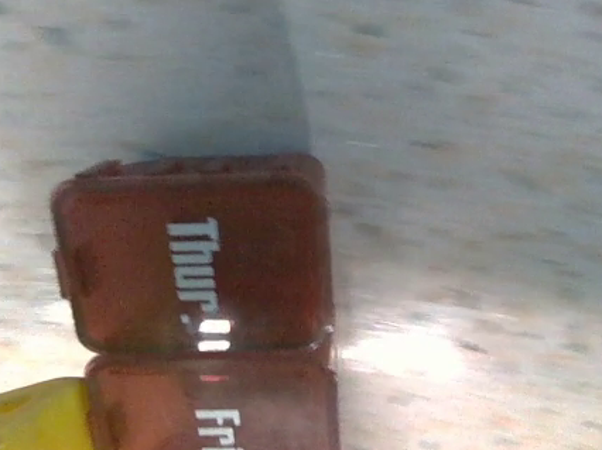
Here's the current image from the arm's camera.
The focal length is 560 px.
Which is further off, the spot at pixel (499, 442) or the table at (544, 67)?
spot at pixel (499, 442)
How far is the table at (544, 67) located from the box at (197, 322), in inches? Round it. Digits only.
3
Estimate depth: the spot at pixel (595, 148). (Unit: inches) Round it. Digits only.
4
